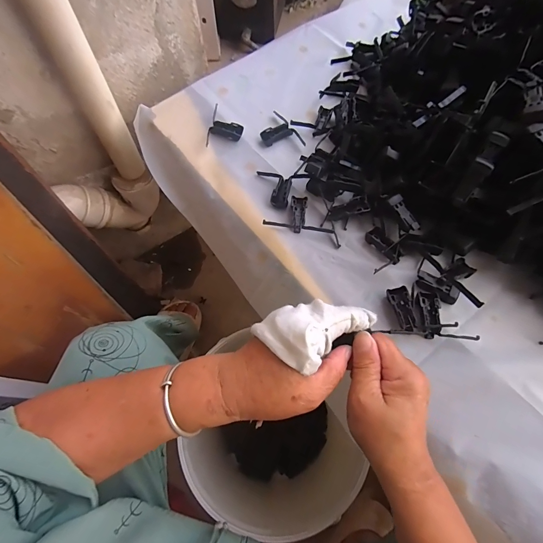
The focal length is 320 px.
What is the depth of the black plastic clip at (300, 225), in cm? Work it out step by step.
Edge pixels: (263, 220), (341, 245)
Actual size ≈ 10.1 cm
Size in pixels = sqrt((341 - 263)^2 + (245 - 220)^2) = 82 px
Depth = focal length * actual size / size in pixels = 320 * 10.1 / 82 = 39.4 cm
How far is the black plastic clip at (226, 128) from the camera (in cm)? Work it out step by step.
Edge pixels: (217, 103), (206, 147)
Actual size ≈ 6.6 cm
Size in pixels = sqrt((217 - 206)^2 + (147 - 103)^2) = 45 px
Depth = focal length * actual size / size in pixels = 320 * 6.6 / 45 = 46.9 cm
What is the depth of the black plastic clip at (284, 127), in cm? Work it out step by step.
Edge pixels: (262, 142), (305, 142)
Actual size ≈ 6.4 cm
Size in pixels = 305 - 262 = 43 px
Depth = focal length * actual size / size in pixels = 320 * 6.4 / 43 = 47.6 cm
